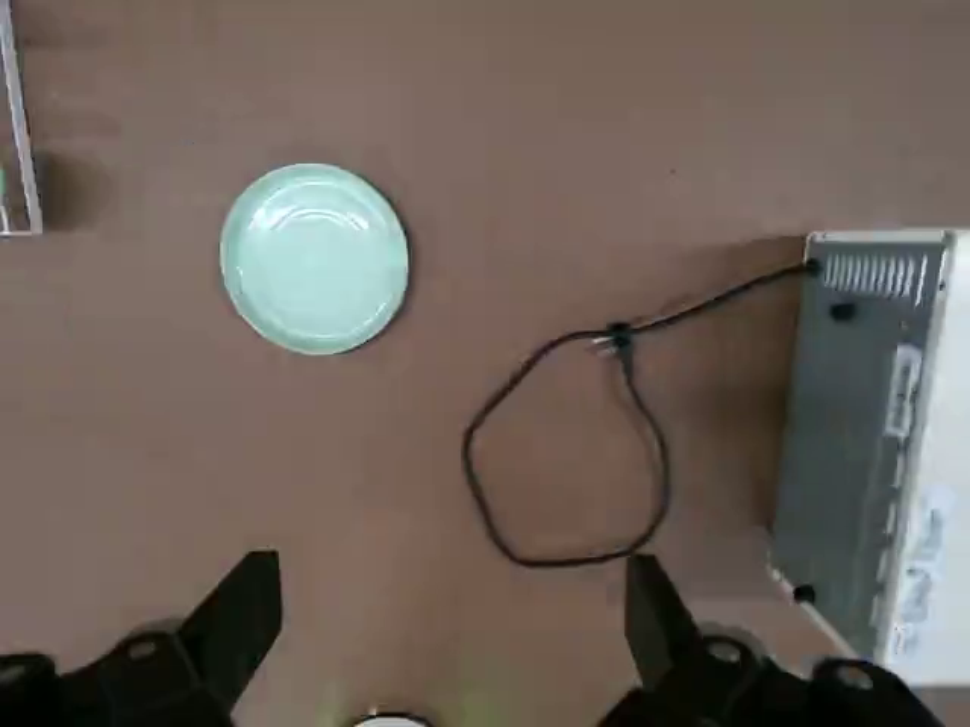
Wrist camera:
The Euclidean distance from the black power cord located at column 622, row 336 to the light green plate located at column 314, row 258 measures 323mm.
